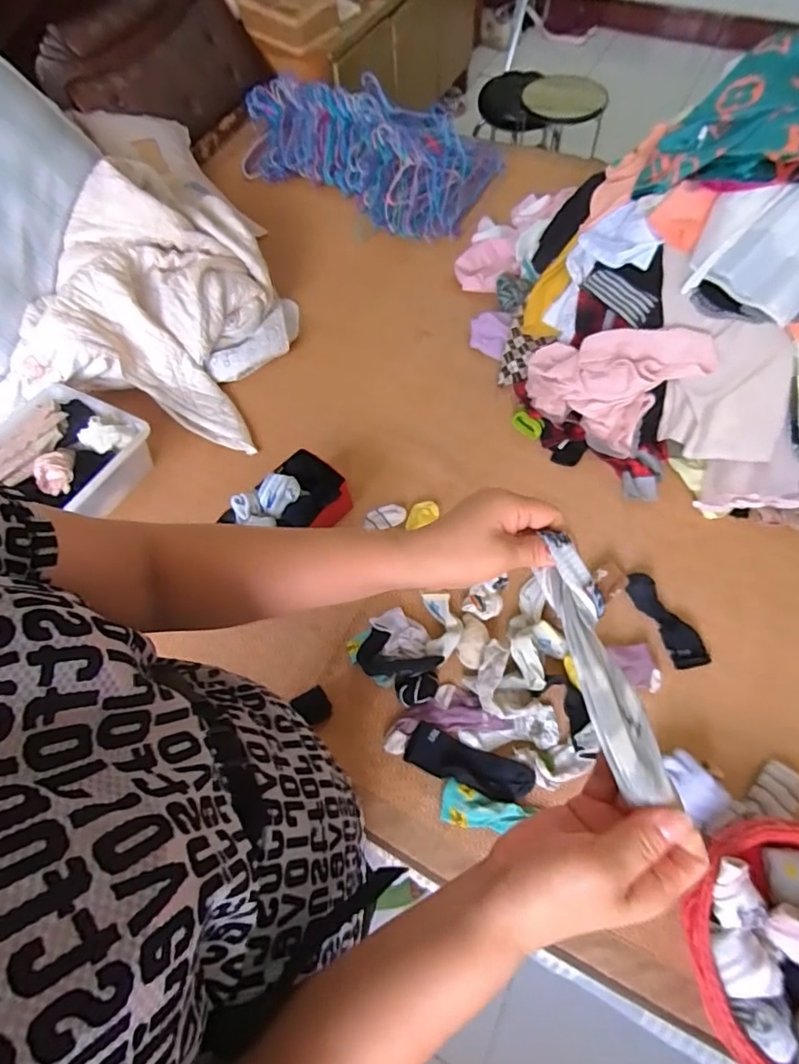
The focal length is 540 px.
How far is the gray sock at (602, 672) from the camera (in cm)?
35.0
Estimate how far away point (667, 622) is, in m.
0.928
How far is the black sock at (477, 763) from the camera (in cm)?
82.4
